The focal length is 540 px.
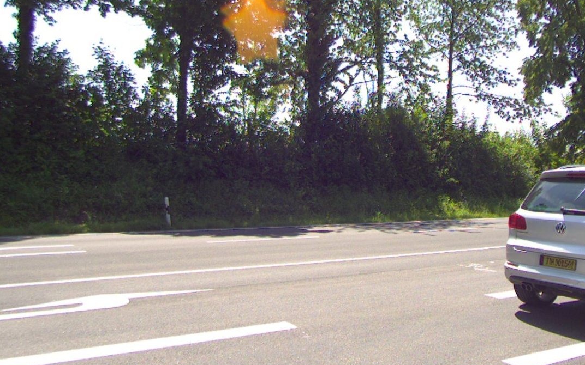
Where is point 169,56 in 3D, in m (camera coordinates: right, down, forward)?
(-4.73, -4.68, 20.66)

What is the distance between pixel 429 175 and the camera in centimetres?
2801

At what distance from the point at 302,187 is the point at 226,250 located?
12.9 meters

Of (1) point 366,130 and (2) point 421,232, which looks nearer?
(2) point 421,232

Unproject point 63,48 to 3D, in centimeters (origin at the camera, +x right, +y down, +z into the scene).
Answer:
(-843, -473, 1971)

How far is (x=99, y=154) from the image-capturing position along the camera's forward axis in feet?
62.6

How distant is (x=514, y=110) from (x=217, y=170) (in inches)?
687

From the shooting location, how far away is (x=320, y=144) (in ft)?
83.0

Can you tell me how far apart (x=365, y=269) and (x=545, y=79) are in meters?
29.8

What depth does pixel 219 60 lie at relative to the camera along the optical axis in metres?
23.9

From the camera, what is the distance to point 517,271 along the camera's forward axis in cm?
499

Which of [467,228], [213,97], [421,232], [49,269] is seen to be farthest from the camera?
[213,97]

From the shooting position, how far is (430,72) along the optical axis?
2589 centimetres

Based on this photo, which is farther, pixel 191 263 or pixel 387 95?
pixel 387 95

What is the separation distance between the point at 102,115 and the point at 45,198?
18.1ft

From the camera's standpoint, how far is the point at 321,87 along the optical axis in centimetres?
2685

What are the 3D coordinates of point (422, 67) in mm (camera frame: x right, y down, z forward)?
(6580, -5612, 27217)

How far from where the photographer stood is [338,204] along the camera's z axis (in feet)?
74.9

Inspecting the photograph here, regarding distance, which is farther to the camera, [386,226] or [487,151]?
[487,151]

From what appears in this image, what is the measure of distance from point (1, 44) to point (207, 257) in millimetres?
13465

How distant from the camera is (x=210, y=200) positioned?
1997 cm

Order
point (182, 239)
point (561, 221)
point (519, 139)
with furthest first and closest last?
point (519, 139) > point (182, 239) > point (561, 221)

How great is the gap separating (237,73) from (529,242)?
18339 mm
